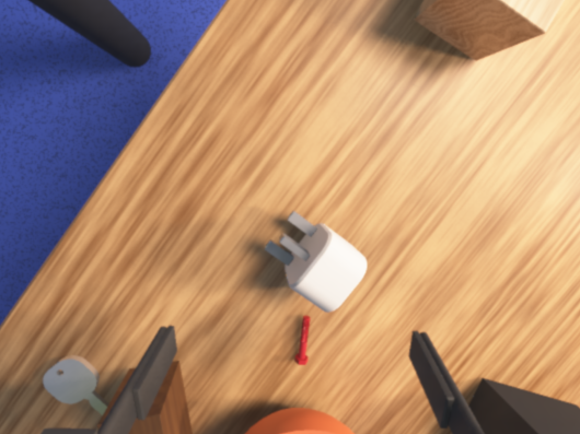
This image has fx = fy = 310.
Operator: Given the gripper's current pointing direction, how far ahead of the fingertips is the key? A rough figure will do.
Robot: 2 in
Operator: What translation, sideways and vertical only, points the jaws at the block seen at (160, 425)? A rough figure will do.
Robot: Left by 3 in, down by 3 in
Operator: Report fingertip-to-bolt range. A rough figure will do.
Robot: 3 in
Operator: How far ahead along the tool axis is the point at (193, 372) from the TCP? A rough figure will do.
Robot: 2 in
Operator: Forward distance along the tool axis, fingertips to the point at (377, 371)? A rough figure will do.
Robot: 3 in
Operator: What's the spacing between the jaw tips and the point at (22, 415)? A rough figure will do.
Robot: 8 in
Operator: Does the plug lie on the left-hand or right-hand side of the gripper?
Robot: Right
Operator: Say the move that gets the fingers lined up with the key. A rough figure will do.
Robot: Left by 5 in, down by 3 in
